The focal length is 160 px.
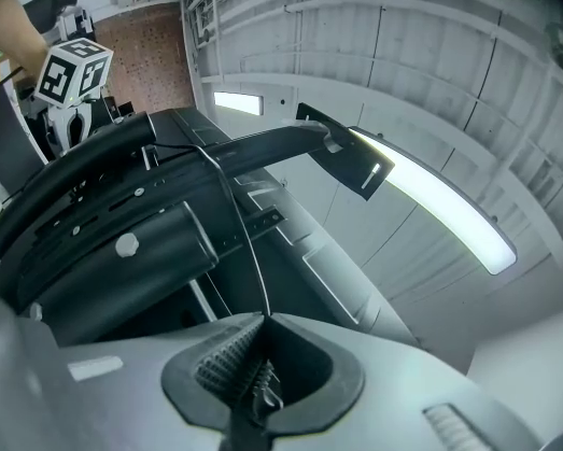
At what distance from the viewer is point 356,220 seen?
1.668m

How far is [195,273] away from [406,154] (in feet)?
3.327

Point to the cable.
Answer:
(259, 275)

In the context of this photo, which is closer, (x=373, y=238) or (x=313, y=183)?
(x=373, y=238)

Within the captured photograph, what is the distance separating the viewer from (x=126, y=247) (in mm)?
64

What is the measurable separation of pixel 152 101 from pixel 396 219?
408.1 centimetres

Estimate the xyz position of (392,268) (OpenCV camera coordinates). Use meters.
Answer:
(1.203, 0.448, 1.545)

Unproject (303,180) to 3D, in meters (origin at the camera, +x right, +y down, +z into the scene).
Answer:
(0.275, -0.573, 2.024)

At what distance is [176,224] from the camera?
8.2cm

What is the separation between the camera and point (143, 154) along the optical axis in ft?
0.597

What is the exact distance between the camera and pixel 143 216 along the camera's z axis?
128 mm

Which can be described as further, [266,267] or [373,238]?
[373,238]

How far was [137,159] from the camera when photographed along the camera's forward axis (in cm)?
17.5

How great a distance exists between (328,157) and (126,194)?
1.246 ft

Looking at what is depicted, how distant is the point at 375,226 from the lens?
152.1 cm

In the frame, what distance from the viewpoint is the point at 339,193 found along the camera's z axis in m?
1.688

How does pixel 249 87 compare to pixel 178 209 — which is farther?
pixel 249 87

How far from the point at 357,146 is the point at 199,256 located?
33.1 centimetres
